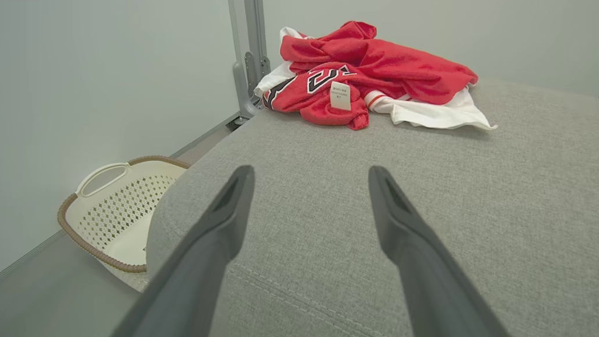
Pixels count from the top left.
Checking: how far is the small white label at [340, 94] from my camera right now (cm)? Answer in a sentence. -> The distance between the lens and the small white label at [340, 94] is 30.6 cm.
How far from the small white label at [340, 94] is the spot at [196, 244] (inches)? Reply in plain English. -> Straight-line distance, the spot at [196, 244] to the small white label at [340, 94]: 10.2 in.
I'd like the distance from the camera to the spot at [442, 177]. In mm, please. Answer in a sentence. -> The spot at [442, 177] appears at a camera distance of 254 mm.
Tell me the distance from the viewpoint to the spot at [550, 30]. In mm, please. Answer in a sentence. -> From the viewpoint of this photo, the spot at [550, 30] is 554 mm away.
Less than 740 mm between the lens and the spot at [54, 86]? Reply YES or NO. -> YES
